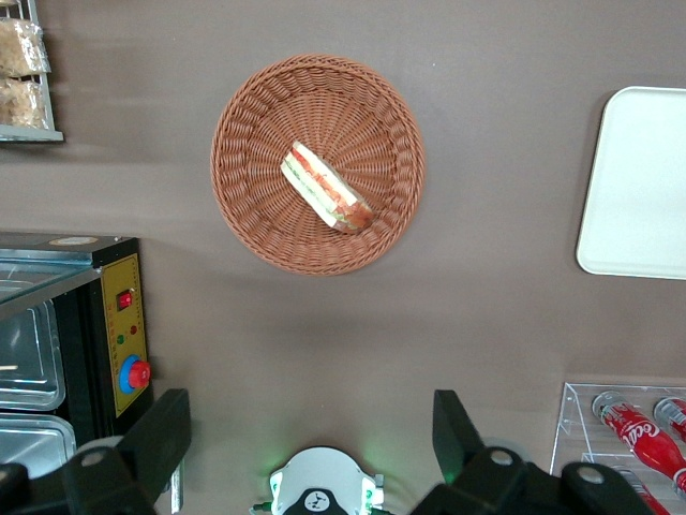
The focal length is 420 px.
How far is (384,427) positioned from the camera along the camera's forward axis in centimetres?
71.2

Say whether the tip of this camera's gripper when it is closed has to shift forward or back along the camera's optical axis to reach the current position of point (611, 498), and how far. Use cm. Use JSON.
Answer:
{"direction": "back", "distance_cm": 7.5}

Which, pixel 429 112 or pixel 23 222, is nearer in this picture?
pixel 429 112

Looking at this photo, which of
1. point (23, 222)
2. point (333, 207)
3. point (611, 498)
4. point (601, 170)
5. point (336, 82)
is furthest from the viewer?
point (23, 222)

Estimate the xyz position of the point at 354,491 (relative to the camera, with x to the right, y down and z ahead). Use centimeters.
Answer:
(1.3, 36.8, 66.6)

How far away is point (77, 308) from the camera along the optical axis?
20.71 inches

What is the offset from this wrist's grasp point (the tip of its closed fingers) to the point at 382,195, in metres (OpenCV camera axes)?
(0.065, -0.150, 0.441)

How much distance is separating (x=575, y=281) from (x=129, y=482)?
67.6 cm

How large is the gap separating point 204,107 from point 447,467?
1.988ft

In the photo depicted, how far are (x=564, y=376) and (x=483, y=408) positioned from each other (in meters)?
0.139

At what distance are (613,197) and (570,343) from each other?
23.3cm

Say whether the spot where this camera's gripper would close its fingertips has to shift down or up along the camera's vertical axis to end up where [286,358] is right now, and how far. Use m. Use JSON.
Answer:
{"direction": "down", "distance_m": 0.107}

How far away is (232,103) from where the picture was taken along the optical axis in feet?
1.803

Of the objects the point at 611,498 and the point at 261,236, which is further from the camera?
the point at 261,236

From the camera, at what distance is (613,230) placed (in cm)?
61.2

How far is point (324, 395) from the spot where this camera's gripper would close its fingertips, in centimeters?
56.7

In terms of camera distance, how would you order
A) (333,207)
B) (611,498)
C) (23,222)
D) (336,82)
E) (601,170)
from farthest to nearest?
(23,222) > (601,170) > (336,82) > (333,207) > (611,498)

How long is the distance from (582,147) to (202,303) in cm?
62.3

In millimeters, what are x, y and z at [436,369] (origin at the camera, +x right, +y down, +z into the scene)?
(149, 175, 682)

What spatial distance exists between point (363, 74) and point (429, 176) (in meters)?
0.171

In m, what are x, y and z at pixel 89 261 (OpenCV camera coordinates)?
(-0.331, -0.002, 0.534)

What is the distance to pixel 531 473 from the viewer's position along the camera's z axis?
10.2 centimetres

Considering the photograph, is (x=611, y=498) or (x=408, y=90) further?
(x=408, y=90)

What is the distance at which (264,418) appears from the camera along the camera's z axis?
720mm

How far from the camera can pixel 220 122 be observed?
55.6 centimetres

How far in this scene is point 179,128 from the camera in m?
0.611

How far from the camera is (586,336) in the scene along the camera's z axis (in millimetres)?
656
